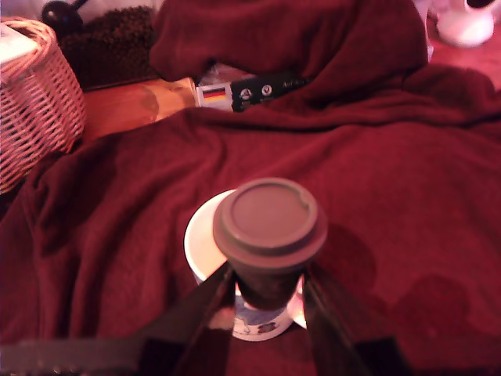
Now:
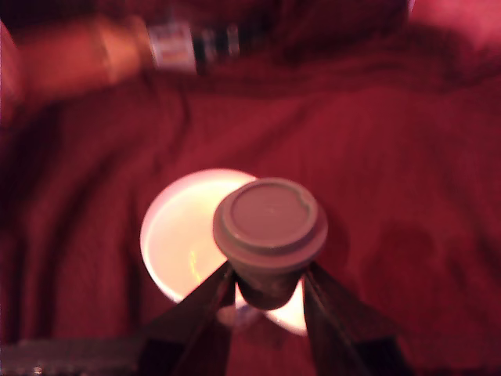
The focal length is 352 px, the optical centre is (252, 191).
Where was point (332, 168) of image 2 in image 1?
[360, 194]
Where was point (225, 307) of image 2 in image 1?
on the gripper
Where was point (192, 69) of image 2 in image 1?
[230, 109]
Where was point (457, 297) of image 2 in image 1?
[492, 315]
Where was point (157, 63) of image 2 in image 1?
[199, 105]
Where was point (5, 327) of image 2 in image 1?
[53, 326]
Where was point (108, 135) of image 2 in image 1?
[153, 165]
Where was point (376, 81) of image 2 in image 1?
[401, 117]
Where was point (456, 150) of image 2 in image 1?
[484, 177]
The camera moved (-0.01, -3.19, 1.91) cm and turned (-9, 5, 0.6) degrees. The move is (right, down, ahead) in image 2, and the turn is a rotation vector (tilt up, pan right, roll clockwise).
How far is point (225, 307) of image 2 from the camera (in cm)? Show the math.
Match in image 1: it moves with the camera, so can't triangulate
Depth by eye ≈ 10.4 cm
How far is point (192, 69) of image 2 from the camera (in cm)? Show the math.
Match in image 1: (230, 109)
Lens distortion: small
Corrected for the turn = (230, 109) rotated by (9, -5, -0.6) degrees = (196, 47)
Shift in y = 47 − 69 = -22 px
Pixels from centre = 47 − 191 = -144 px
Depth = (focal length × move down − pixels from centre × move ahead) ÷ shift = (352 × (-3.19) − (-144) × 1.91) ÷ (-22) = (-1122.88 − (-275.04)) ÷ (-22) = -847.84 ÷ (-22) = 38.5 cm
